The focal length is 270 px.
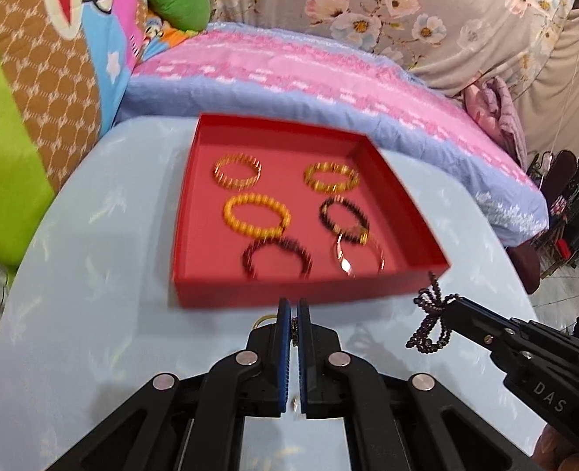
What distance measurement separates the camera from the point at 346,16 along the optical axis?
85.6 centimetres

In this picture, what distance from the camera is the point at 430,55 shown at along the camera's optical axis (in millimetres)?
943

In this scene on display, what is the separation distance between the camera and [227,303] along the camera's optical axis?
7.62 inches

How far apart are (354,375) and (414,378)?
18 millimetres

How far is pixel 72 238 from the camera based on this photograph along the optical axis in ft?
0.663

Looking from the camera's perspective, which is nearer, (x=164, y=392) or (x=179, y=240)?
(x=164, y=392)

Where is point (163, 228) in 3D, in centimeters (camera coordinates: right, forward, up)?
(-12.2, 24.1, 0.7)

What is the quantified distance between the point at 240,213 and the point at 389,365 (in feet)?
0.671

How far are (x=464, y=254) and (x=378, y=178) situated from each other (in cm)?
16.6

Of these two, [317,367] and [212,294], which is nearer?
[317,367]

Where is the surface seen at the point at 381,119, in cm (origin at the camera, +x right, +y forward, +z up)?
(18.3, 48.0, 23.1)

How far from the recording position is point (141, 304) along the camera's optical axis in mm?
188

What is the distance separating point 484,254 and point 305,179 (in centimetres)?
29.8

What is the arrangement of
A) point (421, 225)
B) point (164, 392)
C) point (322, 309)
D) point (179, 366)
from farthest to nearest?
1. point (421, 225)
2. point (322, 309)
3. point (179, 366)
4. point (164, 392)

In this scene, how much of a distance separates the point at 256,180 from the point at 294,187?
48 mm

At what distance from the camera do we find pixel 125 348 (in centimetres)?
16.2

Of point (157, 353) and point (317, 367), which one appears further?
point (157, 353)

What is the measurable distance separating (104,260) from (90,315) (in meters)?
0.054

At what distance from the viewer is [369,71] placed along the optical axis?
2.746ft

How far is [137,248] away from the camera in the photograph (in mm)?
219

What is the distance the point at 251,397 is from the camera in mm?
65

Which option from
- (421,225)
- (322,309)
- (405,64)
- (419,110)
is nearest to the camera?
(322,309)

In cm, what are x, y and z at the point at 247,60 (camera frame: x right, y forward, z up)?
(-10.4, 55.0, 42.4)
